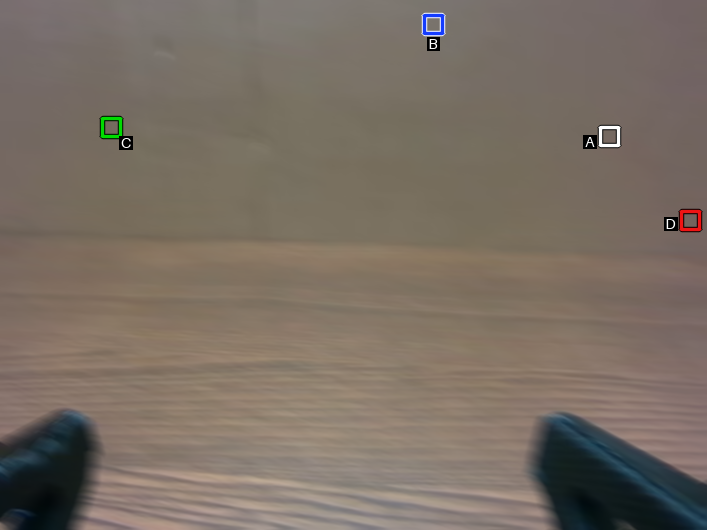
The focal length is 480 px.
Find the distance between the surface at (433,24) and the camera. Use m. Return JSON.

{"answer_m": 0.523}

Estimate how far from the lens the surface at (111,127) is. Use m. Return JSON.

{"answer_m": 0.567}

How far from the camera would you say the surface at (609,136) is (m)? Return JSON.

{"answer_m": 0.578}

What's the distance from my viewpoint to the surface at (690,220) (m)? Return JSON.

{"answer_m": 0.623}

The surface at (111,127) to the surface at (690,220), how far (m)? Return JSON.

{"answer_m": 0.728}

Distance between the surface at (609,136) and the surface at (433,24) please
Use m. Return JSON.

{"answer_m": 0.244}

